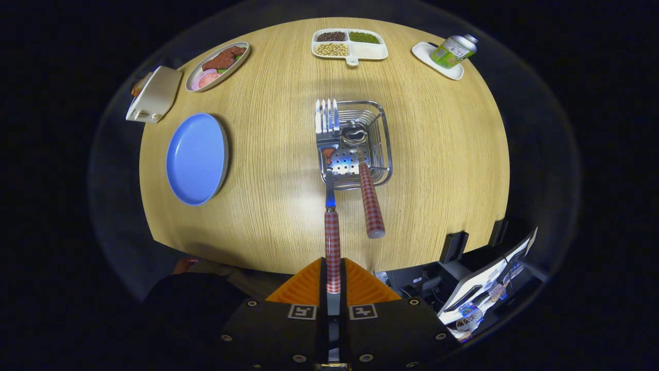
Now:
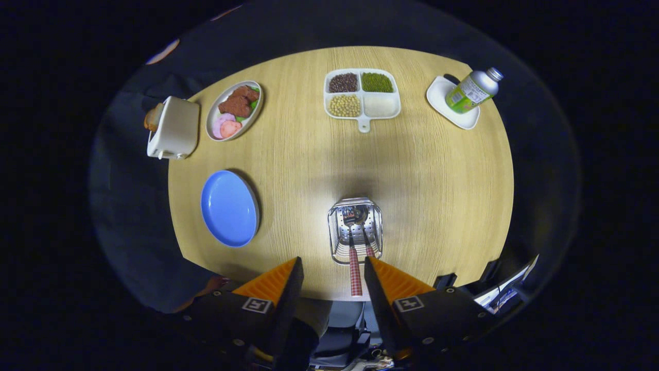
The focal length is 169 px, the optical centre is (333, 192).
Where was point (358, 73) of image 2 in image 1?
[346, 31]
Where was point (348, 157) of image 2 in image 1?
[336, 88]
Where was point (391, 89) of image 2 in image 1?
[378, 42]
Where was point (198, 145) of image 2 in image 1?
[174, 103]
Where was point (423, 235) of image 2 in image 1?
[427, 174]
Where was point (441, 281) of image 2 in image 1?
[453, 239]
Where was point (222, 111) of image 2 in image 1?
[205, 68]
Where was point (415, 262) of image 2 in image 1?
[422, 212]
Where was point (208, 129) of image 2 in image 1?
[188, 85]
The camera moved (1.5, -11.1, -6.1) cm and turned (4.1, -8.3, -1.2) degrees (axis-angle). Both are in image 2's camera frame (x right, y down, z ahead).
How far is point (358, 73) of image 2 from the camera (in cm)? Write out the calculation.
Match in image 1: (346, 31)
Lens distortion: too large to triangulate
Depth ≈ 27.9 cm
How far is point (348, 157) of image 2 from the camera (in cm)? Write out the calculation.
Match in image 1: (336, 88)
Lens distortion: too large to triangulate
Depth ≈ 30.6 cm
